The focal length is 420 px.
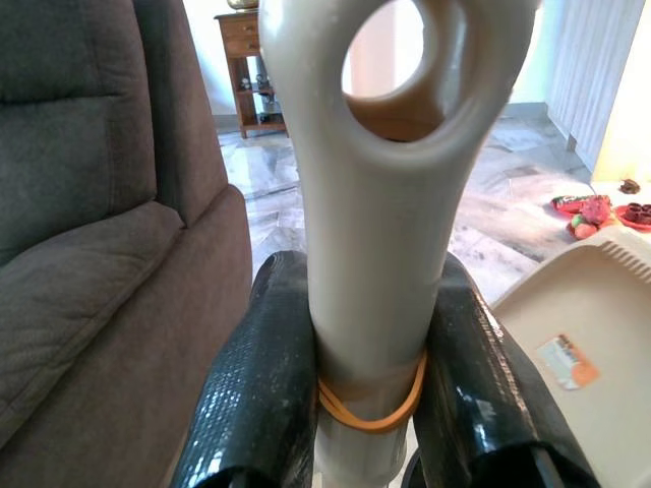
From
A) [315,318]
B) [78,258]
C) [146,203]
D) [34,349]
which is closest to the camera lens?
[315,318]

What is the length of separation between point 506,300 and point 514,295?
0.039 ft

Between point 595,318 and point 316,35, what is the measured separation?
517 millimetres

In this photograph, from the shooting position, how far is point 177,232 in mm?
753

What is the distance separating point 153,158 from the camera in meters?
0.731

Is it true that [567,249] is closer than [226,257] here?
Yes

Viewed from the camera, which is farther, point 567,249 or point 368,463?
point 567,249

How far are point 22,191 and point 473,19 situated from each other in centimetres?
75.7

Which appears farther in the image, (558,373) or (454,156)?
(558,373)

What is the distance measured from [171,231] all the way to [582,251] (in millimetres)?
625

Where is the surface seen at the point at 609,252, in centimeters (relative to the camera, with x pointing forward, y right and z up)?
(46.6, 31.7, -1.2)

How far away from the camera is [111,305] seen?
565 millimetres

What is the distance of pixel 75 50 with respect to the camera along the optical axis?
600mm

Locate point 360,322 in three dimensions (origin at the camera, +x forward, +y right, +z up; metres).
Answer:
(0.061, 0.005, -0.012)

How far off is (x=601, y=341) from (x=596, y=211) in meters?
1.127

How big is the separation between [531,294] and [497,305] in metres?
0.042

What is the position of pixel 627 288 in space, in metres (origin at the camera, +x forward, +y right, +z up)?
(0.452, 0.326, -0.051)

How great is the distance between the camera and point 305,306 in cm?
6.7

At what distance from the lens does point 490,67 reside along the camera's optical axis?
78mm

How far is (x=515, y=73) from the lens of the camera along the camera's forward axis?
8.2cm

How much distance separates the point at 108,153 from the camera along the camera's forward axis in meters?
0.651

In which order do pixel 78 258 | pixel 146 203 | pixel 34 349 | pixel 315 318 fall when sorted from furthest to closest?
pixel 146 203, pixel 78 258, pixel 34 349, pixel 315 318

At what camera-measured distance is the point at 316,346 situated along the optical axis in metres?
0.066
